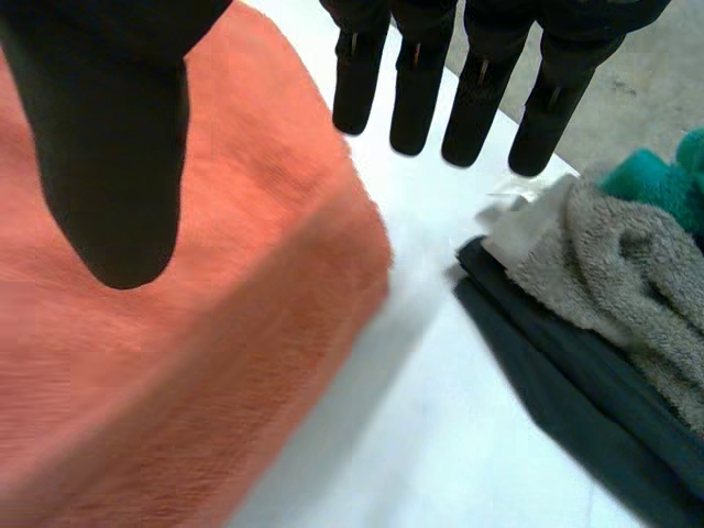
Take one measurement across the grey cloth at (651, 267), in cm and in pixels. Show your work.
Physical span ≈ 6.5 cm
Endpoints: (598, 331), (682, 230)
Span in pixels = √((682 − 598)² + (331 − 230)²) = 131 px
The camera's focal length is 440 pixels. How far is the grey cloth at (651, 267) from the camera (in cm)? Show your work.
Distance from the camera = focal length × physical span / span in pixels = 440 × 6.5 / 131 = 21.8 cm
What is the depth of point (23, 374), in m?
0.15
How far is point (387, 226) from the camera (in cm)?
30.3
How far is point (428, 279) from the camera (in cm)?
28.6
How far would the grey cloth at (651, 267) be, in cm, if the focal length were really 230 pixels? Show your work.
Distance from the camera = focal length × physical span / span in pixels = 230 × 6.5 / 131 = 11.4 cm
